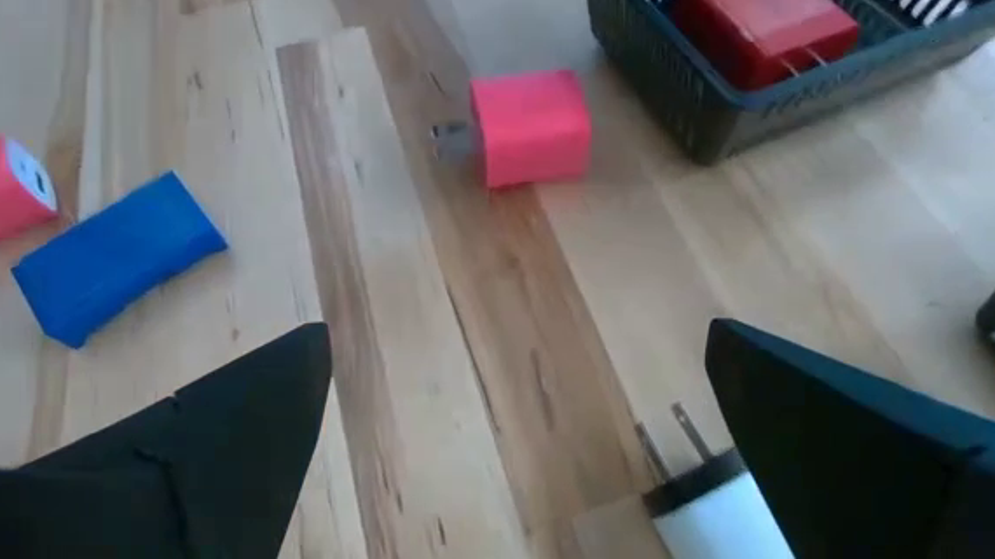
In reality, the red block at x=529, y=105 is 1.5 in wide.
The scene depth at the red block at x=529, y=105 is 7.8 in.
